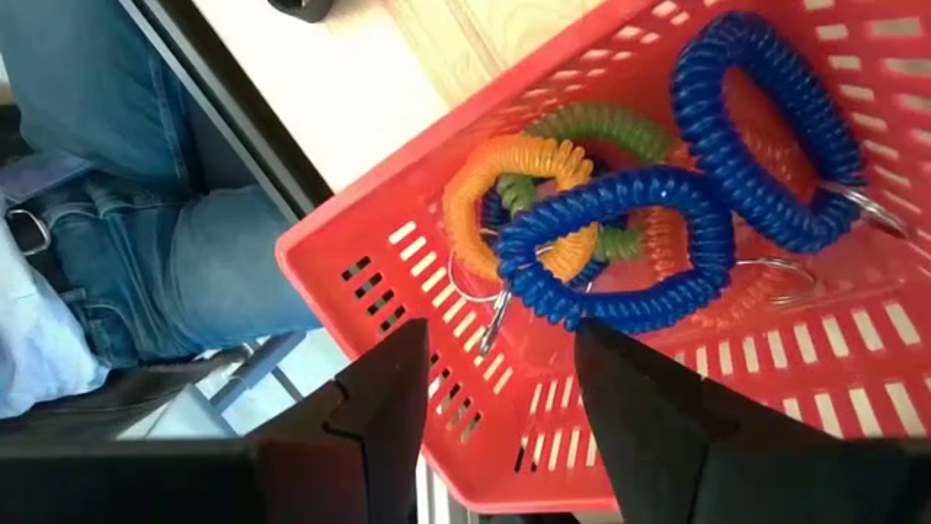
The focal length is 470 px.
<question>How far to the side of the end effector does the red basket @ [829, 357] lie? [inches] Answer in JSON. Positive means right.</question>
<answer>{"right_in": 3}</answer>
